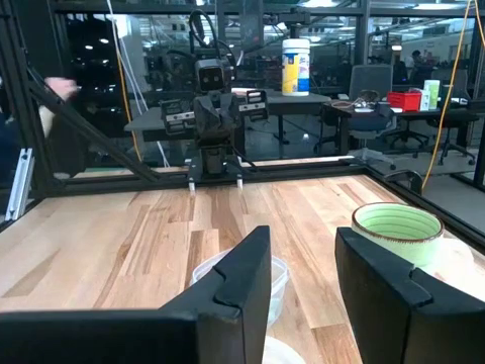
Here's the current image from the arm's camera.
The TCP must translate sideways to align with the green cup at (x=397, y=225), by 12 centimeters right.
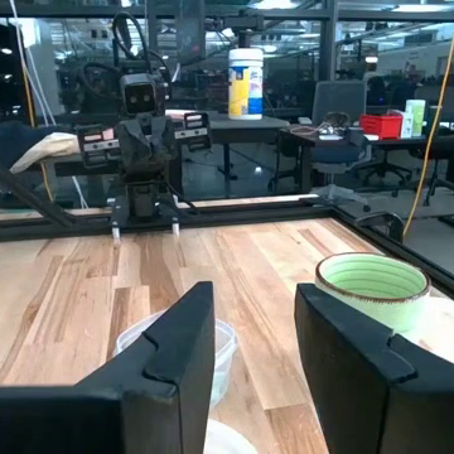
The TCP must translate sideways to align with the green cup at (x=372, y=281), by 12 centimeters right.
